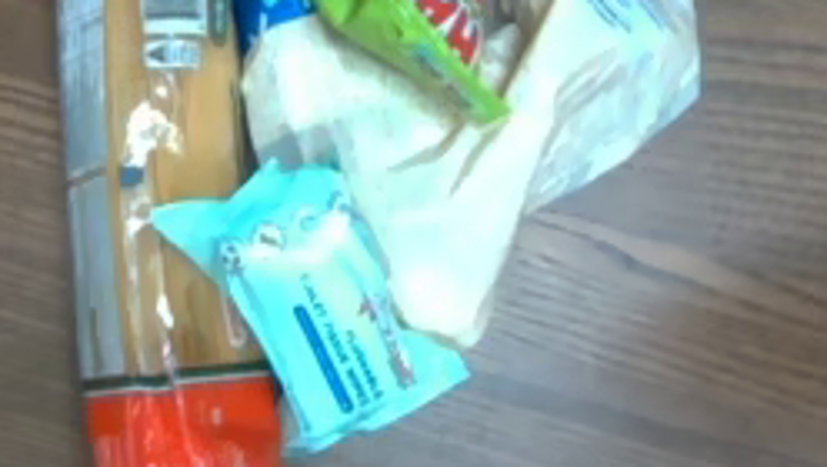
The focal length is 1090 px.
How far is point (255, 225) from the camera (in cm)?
39.6
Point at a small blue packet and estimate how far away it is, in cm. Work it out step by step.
Pixel: (275, 238)
Edge pixels: (244, 185), (386, 423)
Size in pixels = √((386 − 244)² + (423 − 185)²) = 277 px
Physical size ≈ 10.4 cm
Depth = focal length × physical size ÷ size in pixels = 1090 × 10.4 ÷ 277 = 40.9 cm
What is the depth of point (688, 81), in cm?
46.9
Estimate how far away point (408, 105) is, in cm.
43.1
